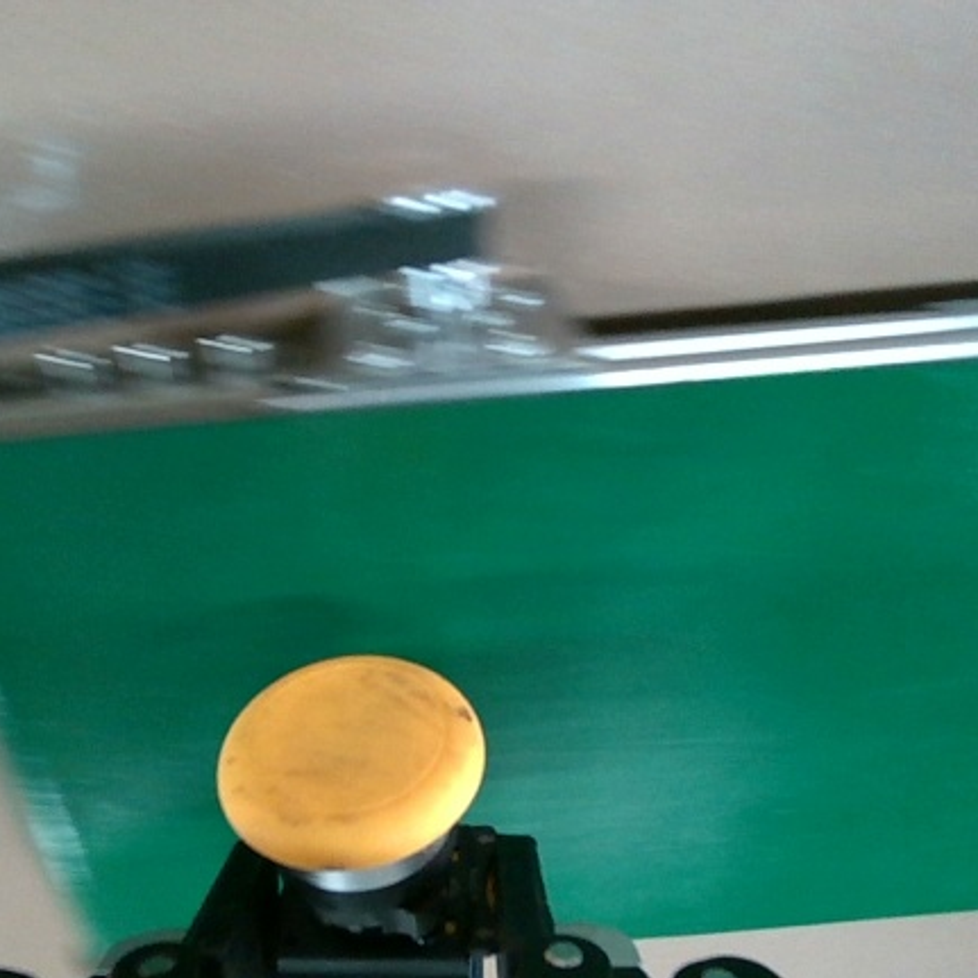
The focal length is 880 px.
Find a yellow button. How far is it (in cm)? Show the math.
Pixel: (350, 765)
Opposite edges: (218, 763), (484, 763)
Size in pixels = 484 - 218 = 266 px
Physical size ≈ 3.9 cm
Depth = focal length * physical size / size in pixels = 880 * 3.9 / 266 = 12.9 cm
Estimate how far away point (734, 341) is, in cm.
16.4
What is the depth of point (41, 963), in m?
0.335
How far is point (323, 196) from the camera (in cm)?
19.8
